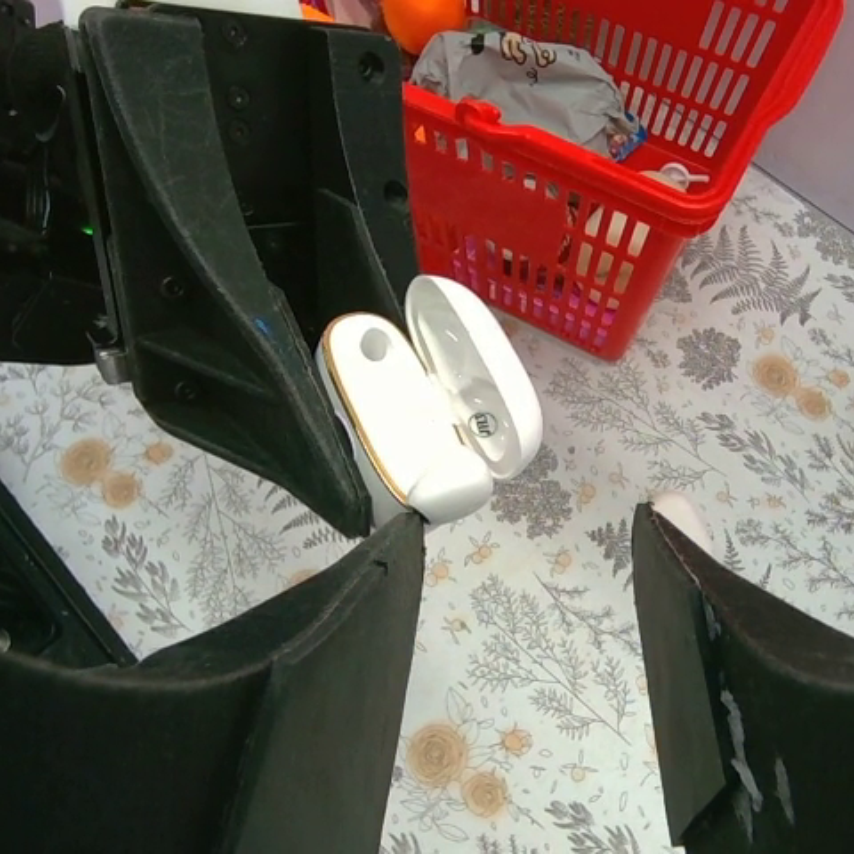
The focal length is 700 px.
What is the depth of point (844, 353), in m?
0.63
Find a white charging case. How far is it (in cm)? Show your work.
Pixel: (436, 408)
Endpoints: (348, 430), (522, 367)
Apparent span = √((522 - 348)² + (430 - 367)²) = 185 px
Actual span ≈ 4.2 cm
Depth = focal length × actual span / apparent span = 700 × 4.2 / 185 = 15.9 cm
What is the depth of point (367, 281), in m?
0.19
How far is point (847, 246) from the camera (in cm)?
68.0
